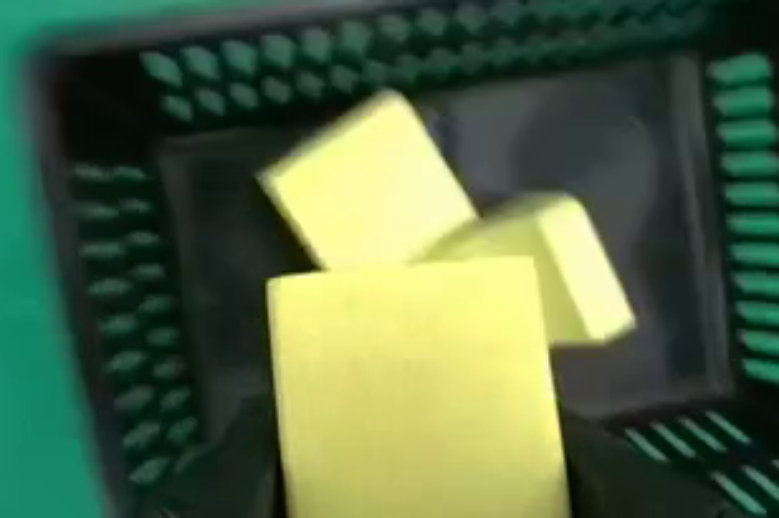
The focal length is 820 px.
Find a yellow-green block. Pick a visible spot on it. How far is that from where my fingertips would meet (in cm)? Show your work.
Where the fingertips would meet: at (400, 430), depth ≈ 10.9 cm
Yellow-green block: at (408, 347), depth ≈ 7.9 cm
Ahead = object depth - fingertip depth = 7.9 - 10.9 = -3.0 cm
Right of the fingertips ≈ -0.2 cm
Down from the fingertips ≈ -1.3 cm
Total distance = √(ahead² + right² + down²) = √((-3.0)² + (-0.2)² + (-1.3)²) = 3.3 cm
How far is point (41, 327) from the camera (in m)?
0.183
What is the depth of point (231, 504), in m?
0.074
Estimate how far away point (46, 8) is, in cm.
17.3
